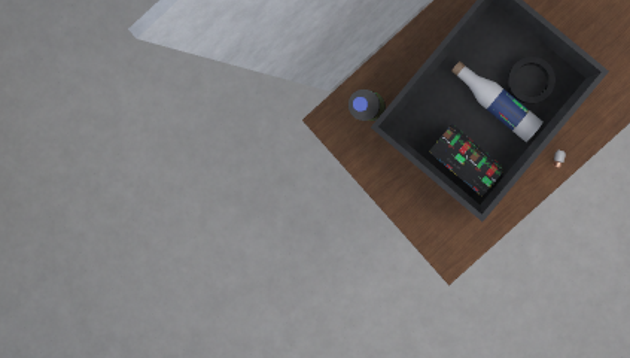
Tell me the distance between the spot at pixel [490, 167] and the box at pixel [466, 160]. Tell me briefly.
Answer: 0.05 m or so.
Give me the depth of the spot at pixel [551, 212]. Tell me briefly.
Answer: Roughly 2.25 m from the viewpoint.
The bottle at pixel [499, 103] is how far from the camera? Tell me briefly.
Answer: About 1.37 m from the camera.
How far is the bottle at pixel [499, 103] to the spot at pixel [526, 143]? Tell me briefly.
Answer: Around 0.13 m.
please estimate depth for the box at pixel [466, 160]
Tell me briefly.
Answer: Roughly 1.36 m from the viewpoint.
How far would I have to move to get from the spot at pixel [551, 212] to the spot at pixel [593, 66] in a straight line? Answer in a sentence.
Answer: My estimate is 1.12 m.
